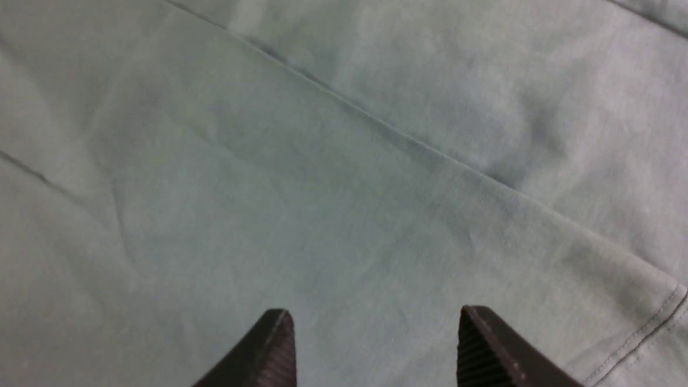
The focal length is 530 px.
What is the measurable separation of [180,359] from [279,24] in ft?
0.502

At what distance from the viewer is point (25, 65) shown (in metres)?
0.252

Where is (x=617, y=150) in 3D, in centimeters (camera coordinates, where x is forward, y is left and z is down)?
(22.6, -11.7, -1.8)

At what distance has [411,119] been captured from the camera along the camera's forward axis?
23.5 cm

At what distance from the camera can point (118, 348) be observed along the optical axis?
0.711 ft

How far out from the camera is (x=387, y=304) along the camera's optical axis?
21.5 cm

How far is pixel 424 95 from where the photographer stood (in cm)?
23.8

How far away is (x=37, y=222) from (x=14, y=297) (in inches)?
1.27

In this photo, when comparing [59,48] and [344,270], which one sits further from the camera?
[59,48]

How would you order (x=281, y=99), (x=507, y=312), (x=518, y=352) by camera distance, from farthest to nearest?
1. (x=281, y=99)
2. (x=507, y=312)
3. (x=518, y=352)

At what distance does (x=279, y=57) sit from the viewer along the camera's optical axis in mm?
245

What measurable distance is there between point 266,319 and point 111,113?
0.565 ft

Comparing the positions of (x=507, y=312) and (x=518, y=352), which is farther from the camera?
(x=507, y=312)

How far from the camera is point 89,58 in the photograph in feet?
0.819

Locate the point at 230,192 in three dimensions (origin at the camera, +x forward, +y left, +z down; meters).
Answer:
(0.230, 0.049, 0.000)

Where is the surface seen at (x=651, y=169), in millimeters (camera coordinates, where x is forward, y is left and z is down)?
(223, -130, -10)

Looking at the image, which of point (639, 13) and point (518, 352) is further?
point (639, 13)

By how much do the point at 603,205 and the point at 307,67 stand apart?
0.463ft

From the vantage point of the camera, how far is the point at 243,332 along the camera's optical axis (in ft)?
0.708

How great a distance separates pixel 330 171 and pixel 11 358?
152 mm

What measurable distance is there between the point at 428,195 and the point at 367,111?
0.153 ft

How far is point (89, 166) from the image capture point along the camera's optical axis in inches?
9.33

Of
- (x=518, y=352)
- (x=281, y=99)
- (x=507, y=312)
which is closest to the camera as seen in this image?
(x=518, y=352)
